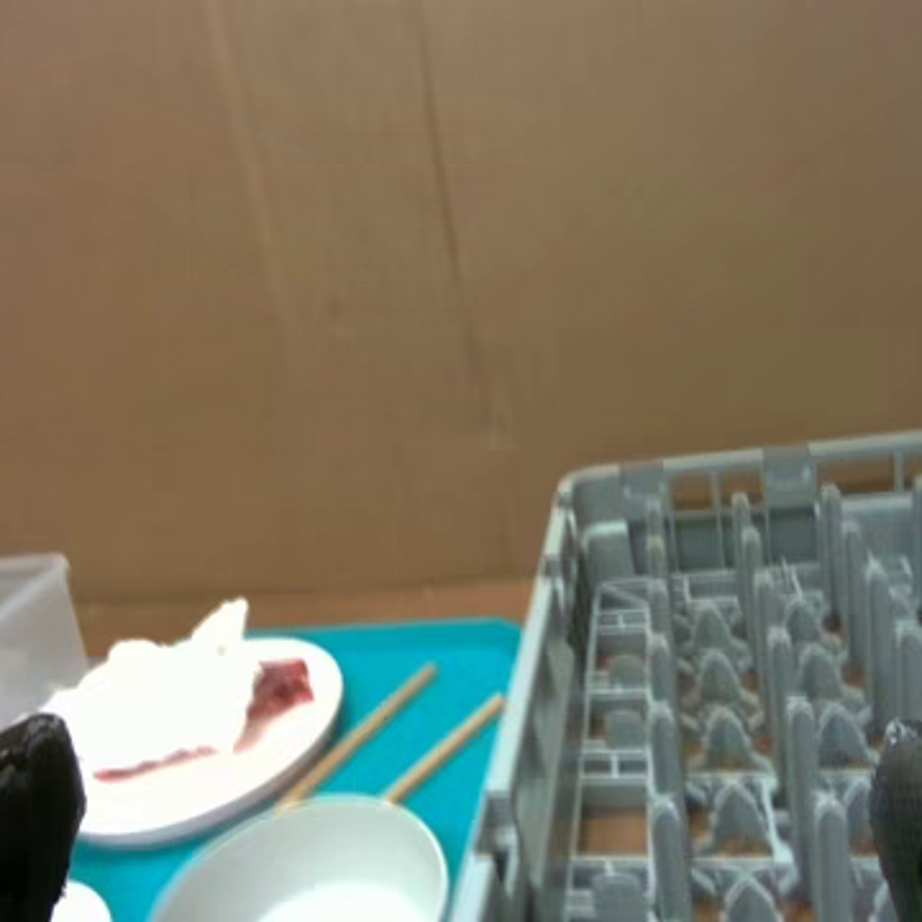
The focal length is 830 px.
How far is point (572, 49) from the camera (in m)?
0.538
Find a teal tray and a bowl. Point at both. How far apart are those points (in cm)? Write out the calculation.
Teal tray: pixel (385, 651), depth ≈ 58.7 cm
Bowl: pixel (334, 859), depth ≈ 37.6 cm
Gap in the image plane ≈ 4.5 cm
Depth gap = 58.7 − 37.6 = 21.1 cm
Straight-line distance = √(gap in the image plane² + depth gap²) = √(4.5² + 21.1²) = 21.6 cm
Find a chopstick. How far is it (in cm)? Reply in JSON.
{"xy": [418, 772], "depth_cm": 44.9}
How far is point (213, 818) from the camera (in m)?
0.433
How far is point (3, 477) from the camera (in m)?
0.764
